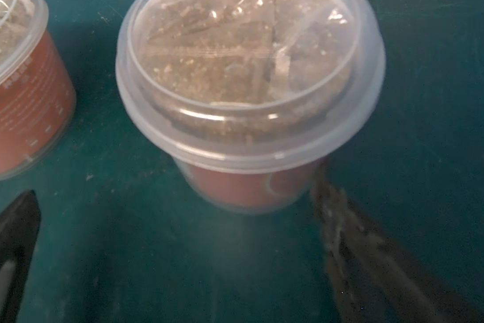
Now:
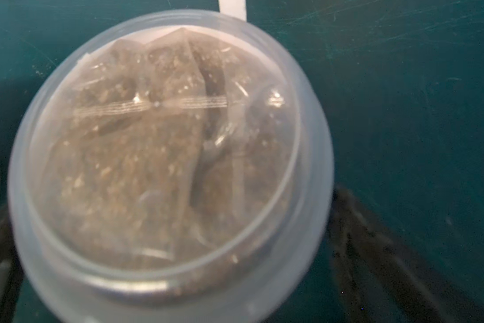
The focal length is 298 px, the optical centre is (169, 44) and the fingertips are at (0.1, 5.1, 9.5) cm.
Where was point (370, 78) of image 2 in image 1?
[420, 39]
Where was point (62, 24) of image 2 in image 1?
out of view
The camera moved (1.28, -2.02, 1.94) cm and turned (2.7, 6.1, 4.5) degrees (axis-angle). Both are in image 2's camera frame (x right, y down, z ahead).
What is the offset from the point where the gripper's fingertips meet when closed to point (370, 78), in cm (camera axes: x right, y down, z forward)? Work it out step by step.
Match in image 1: (420, 39)
Lens distortion: small
With the camera's turn undone = (420, 39) rotated by (-2.7, -6.1, -4.5) degrees = (369, 36)
Parallax in y = 36 - 78 = -42 px
Pixels from centre = 36 - 44 = -8 px
Depth = (focal length * move down - pixels from centre * move ahead) / parallax = (298 * (-2.02) - (-8) * 1.94) / (-42) = (-601.96 - (-15.52)) / (-42) = -586.44 / (-42) = 14.0 cm
Right of the camera = (x - centre x) * depth / focal length = (370 - 169) * 14.0 / 298 = 9.4 cm
Down from the camera = (y - centre y) * depth / focal length = (78 - 44) * 14.0 / 298 = 1.6 cm
From the fingertips = (right, down, depth) - fingertips = (9.4, 1.6, 14.0) - (0.1, 5.1, 9.5) = (9.3, -3.5, 4.5) cm
If I closed now, would that point be between the fingertips? no
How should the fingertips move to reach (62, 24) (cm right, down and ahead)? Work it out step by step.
Match in image 1: out of view, so can't triangulate
Depth by eye ~ 23.7 cm
Right of the camera = (x - centre x) * depth / focal length = (62 - 169) * 23.7 / 298 = -8.5 cm
Down from the camera = (y - centre y) * depth / focal length = (24 - 44) * 23.7 / 298 = -1.6 cm
From the fingertips = (right, down, depth) - fingertips = (-8.5, -1.6, 23.7) - (0.1, 5.1, 9.5) = (-8.6, -6.7, 14.2) cm
If I closed now, would that point be between the fingertips? no
